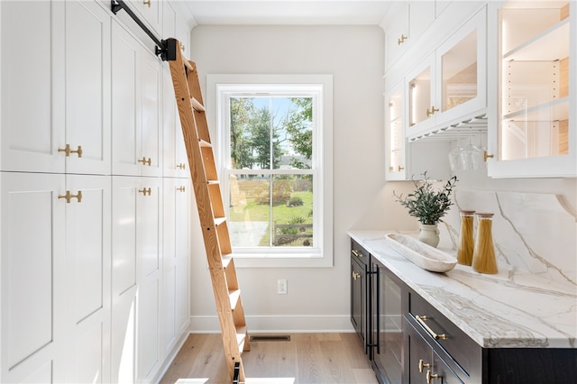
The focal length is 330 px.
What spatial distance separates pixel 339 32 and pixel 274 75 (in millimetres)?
690

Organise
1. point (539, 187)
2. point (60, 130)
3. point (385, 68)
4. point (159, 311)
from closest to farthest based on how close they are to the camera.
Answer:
point (60, 130) < point (539, 187) < point (159, 311) < point (385, 68)

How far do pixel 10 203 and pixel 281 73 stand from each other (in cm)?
232

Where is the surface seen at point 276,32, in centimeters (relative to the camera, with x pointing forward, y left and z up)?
(287, 11, 139)

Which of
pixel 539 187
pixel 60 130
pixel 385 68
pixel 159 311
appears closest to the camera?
pixel 60 130

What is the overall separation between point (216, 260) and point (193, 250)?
94cm

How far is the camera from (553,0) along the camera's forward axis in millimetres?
1144

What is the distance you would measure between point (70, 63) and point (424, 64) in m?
1.88

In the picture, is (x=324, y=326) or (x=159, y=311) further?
(x=324, y=326)

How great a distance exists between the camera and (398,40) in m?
2.44

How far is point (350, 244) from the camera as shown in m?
2.92

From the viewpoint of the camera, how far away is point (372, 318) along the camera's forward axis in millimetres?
2240

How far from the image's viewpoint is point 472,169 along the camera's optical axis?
172 cm

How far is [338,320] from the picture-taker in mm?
2920

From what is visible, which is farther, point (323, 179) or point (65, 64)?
point (323, 179)

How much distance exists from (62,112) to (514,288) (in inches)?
75.7

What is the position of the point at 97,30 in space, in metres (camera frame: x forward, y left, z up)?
(1.47, 0.86, 0.73)

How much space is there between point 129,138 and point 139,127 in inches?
6.0

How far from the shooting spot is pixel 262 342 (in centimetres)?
274

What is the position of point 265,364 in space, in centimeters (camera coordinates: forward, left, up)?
(240, 17, -126)

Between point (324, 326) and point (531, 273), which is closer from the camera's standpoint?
point (531, 273)

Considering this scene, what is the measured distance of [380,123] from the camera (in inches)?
115

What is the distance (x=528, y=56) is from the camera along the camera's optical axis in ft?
4.05
